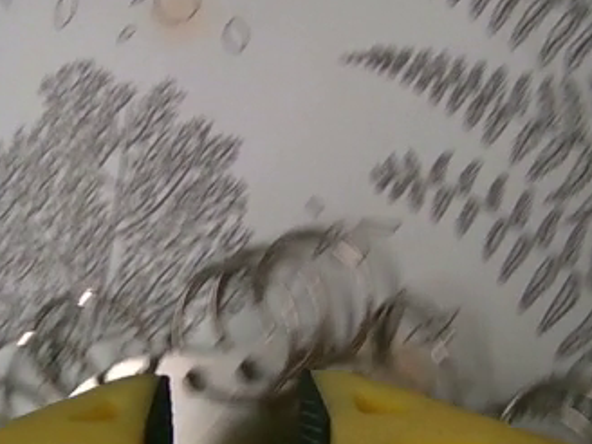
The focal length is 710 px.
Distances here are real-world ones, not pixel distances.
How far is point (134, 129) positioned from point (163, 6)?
0.025 m

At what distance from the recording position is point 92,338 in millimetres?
130

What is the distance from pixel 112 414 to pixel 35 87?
7.7 cm

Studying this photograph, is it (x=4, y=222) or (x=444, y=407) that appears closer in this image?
(x=444, y=407)

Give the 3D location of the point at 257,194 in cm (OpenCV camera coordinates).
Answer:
(-0.7, -0.5, 13.0)

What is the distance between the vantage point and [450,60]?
13.0 centimetres

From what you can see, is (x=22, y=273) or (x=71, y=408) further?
(x=22, y=273)

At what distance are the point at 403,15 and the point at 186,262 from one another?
2.41 inches

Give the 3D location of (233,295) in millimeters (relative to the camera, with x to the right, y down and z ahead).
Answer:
(-11, 13, 129)

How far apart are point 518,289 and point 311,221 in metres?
0.037

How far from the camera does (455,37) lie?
13.0 centimetres

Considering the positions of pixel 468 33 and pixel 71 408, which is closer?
pixel 71 408

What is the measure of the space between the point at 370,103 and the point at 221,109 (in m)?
0.028

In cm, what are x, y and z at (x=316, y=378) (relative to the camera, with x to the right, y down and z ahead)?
(0.2, 1.9, 8.9)

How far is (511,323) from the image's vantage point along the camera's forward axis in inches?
5.02

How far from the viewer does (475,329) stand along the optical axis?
0.419ft

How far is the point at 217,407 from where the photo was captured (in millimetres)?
128

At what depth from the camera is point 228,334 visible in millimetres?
129

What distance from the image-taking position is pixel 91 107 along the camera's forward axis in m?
0.132

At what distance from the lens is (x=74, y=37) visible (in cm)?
13.3

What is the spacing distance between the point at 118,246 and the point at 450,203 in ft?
0.200
